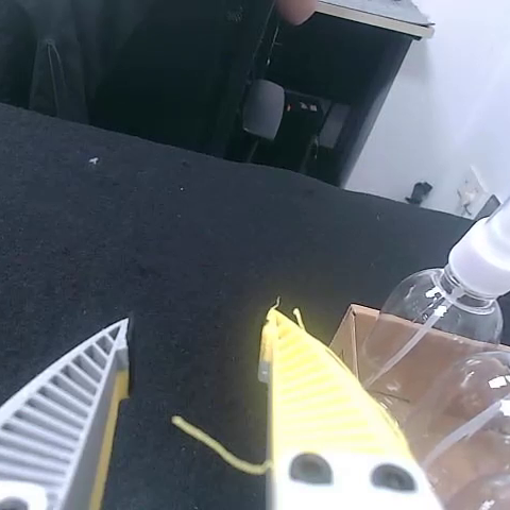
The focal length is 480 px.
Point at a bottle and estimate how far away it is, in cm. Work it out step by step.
Location: (451, 300)
Edges: (440, 268), (499, 339)
Apparent size = √((499 − 440)² + (339 − 268)²) = 92 px
Real size ≈ 3.2 cm
Distance from the camera = focal length × real size / apparent size = 480 × 3.2 / 92 = 16.7 cm
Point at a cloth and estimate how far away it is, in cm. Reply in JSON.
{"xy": [7, 244], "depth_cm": 37.8}
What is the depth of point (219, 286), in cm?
38.6
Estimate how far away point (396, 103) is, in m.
1.700
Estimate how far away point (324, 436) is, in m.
0.086
